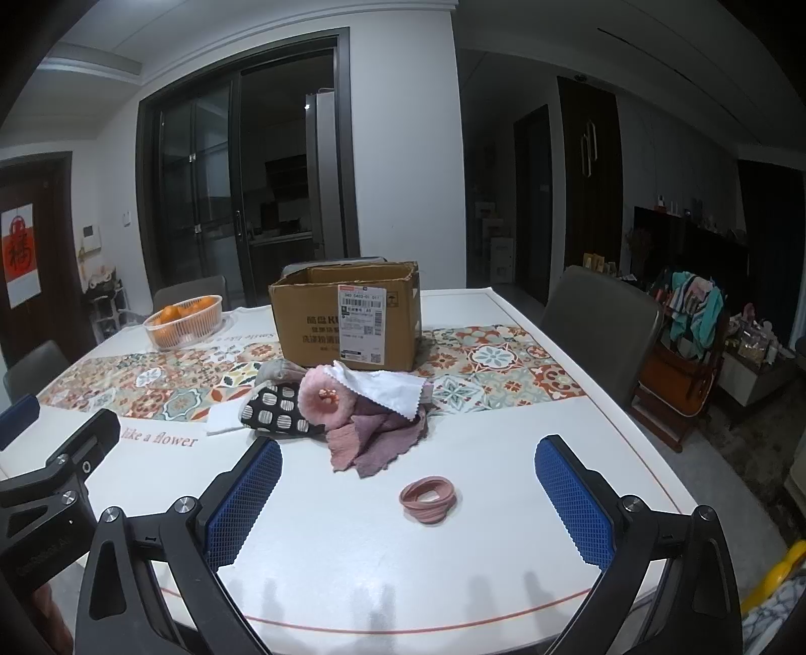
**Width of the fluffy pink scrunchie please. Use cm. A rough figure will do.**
7 centimetres

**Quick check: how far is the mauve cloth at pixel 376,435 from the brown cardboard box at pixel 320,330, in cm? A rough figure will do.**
21 centimetres

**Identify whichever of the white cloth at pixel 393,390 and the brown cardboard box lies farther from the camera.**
the brown cardboard box

